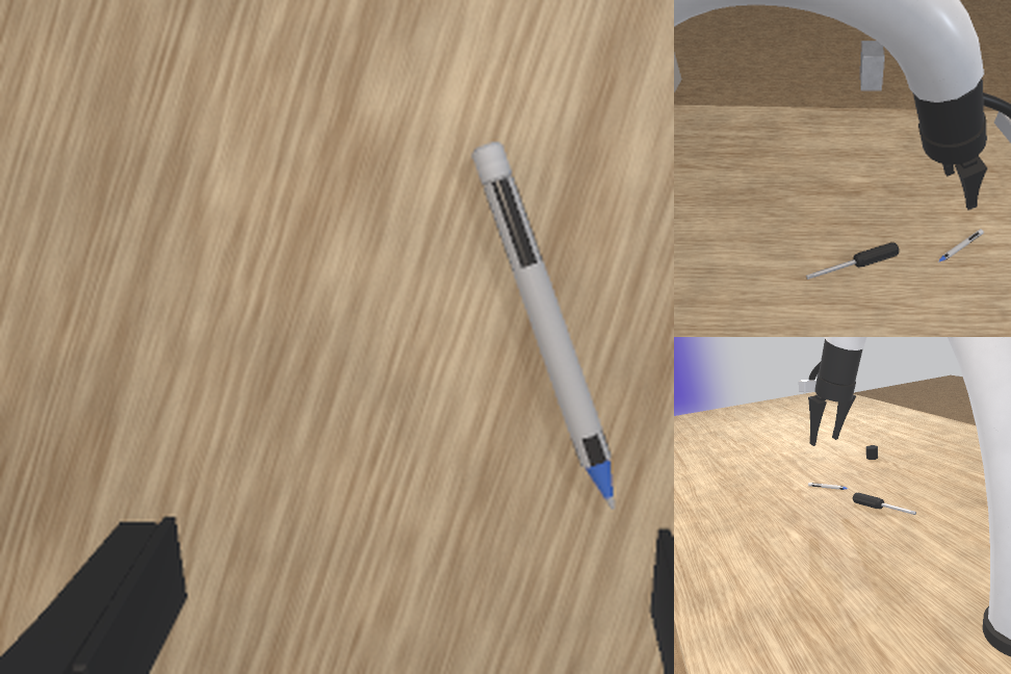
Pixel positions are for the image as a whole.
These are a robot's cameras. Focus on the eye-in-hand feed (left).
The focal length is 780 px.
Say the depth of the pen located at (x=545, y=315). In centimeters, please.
20.5 cm.
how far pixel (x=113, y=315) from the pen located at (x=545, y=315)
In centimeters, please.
12.7 cm.
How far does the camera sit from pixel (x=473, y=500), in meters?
0.225 m.
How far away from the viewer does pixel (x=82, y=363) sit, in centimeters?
25.1 cm.
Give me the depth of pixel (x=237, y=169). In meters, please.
0.232 m.
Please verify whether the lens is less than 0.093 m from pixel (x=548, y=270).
Nope.
